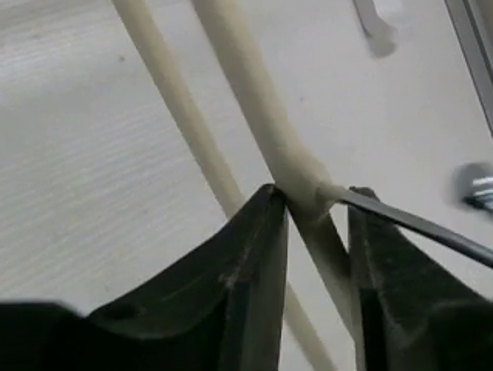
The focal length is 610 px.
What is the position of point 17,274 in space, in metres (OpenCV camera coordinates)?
(-0.113, 0.044, 0.329)

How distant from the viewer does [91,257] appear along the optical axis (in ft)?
1.14

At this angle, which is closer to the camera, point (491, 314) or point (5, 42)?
point (491, 314)

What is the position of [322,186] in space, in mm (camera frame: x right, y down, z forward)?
(18, 0, 139)

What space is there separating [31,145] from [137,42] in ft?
0.27

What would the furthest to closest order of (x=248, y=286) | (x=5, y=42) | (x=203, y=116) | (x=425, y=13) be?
(x=425, y=13)
(x=203, y=116)
(x=5, y=42)
(x=248, y=286)

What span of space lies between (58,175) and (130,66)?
73 millimetres

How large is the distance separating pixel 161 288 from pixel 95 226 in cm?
26.8

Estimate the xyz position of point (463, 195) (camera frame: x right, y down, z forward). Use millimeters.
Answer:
(181, 9, 490)

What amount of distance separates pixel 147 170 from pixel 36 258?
7.4 centimetres

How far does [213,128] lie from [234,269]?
294 millimetres

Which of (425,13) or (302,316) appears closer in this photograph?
(302,316)

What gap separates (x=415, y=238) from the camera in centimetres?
46.0

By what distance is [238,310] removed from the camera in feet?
0.25

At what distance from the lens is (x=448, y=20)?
1.606 feet

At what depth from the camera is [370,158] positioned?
0.44 metres

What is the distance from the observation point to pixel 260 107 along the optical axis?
0.14 m

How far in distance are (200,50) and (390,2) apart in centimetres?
15.4

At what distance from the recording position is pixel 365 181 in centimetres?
44.0

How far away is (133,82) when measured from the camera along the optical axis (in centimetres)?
35.9

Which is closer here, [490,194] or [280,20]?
[280,20]

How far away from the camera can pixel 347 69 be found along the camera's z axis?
435mm

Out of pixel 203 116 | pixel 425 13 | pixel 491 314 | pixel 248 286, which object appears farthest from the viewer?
pixel 425 13
